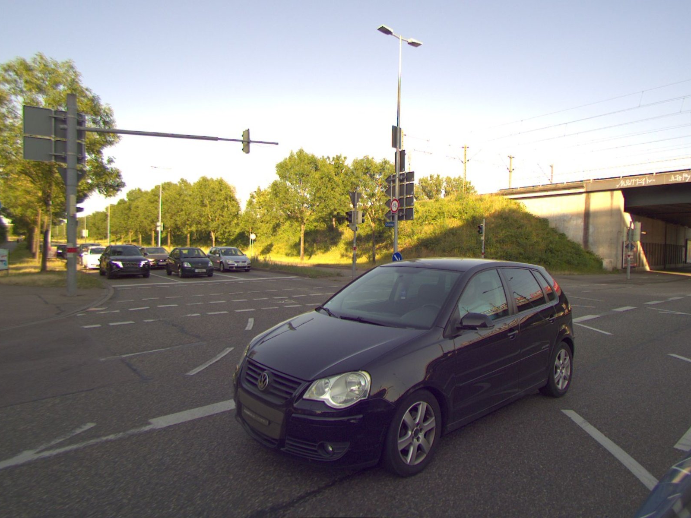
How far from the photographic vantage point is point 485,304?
415 centimetres

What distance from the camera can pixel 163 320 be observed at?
30.0 ft

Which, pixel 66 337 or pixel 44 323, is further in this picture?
pixel 44 323

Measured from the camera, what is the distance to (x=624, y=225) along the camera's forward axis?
3279 cm

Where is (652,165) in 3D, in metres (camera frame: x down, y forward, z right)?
(-6.45, 30.70, 21.89)

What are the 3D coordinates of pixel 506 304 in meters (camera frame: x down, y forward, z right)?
(0.42, 4.06, 1.51)

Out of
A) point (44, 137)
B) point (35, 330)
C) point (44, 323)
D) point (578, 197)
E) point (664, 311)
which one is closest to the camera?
point (35, 330)

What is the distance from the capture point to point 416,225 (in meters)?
39.8

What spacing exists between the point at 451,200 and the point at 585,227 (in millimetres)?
13035

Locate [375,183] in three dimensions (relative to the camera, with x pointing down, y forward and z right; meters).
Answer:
(-5.35, 31.53, 2.16)

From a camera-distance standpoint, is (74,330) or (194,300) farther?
(194,300)

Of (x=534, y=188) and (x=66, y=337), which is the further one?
(x=534, y=188)

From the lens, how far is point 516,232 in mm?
34042

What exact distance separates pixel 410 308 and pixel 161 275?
20.2 m

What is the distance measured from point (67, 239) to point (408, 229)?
31.9 m

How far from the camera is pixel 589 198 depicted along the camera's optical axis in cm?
3449

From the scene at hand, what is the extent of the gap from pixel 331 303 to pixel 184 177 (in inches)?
2789

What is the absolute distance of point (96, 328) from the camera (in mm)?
8372

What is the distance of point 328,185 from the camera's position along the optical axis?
39.7 m

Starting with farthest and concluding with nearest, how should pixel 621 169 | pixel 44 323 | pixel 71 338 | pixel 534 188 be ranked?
pixel 534 188 → pixel 621 169 → pixel 44 323 → pixel 71 338

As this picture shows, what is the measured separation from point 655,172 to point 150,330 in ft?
115

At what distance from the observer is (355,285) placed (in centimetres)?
440

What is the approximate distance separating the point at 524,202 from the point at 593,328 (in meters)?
33.2
